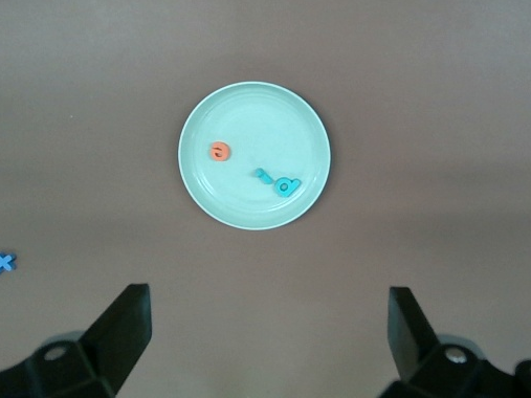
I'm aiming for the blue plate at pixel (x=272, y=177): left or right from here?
left
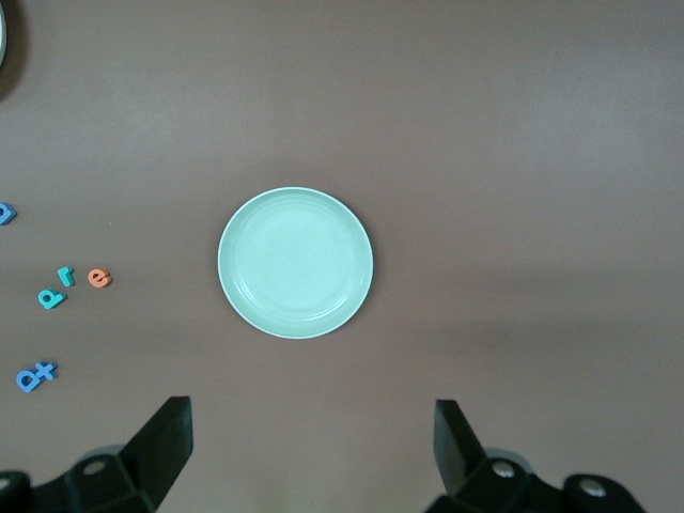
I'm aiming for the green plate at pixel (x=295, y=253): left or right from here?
left
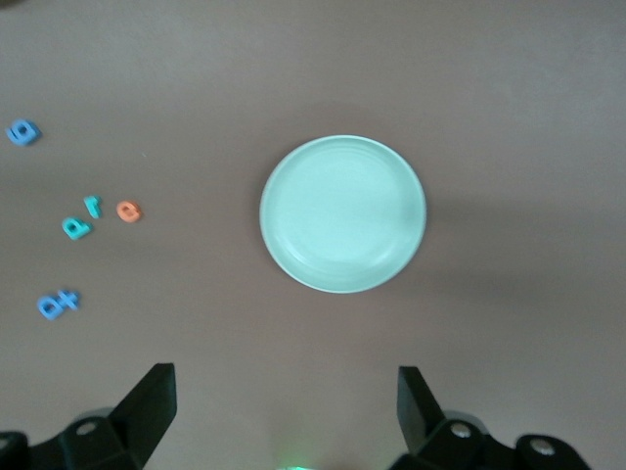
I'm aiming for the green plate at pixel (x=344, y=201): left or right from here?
right
